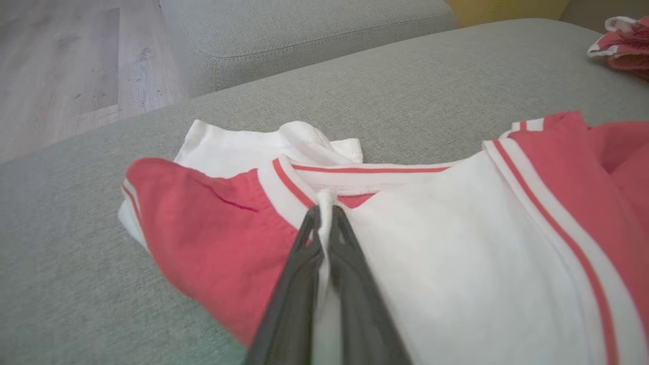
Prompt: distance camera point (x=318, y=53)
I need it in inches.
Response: Point (x=318, y=53) lies at roughly 16 inches from the camera.

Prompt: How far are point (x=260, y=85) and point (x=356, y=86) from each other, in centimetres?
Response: Point (x=356, y=86) lies at a distance from point (x=260, y=85) of about 9 centimetres.

